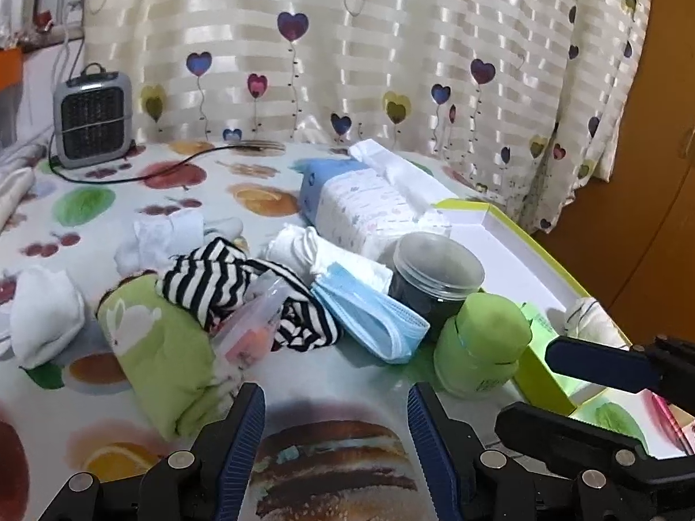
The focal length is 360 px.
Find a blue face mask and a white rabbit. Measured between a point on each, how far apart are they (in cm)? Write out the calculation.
Blue face mask: at (391, 330), depth: about 20.5 cm
White rabbit: at (128, 324), depth: about 18.8 cm
Offset across the image: about 15.7 cm
Depth offset = 20.5 - 18.8 = 1.7 cm
Straight-line distance = sqrt(offset across the image^2 + depth offset^2) = sqrt(15.7^2 + 1.7^2) = 15.8 cm
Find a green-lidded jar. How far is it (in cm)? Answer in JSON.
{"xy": [480, 348], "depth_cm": 20.1}
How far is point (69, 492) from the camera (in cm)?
5.7
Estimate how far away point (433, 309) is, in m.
0.239
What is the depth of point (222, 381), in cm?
17.4
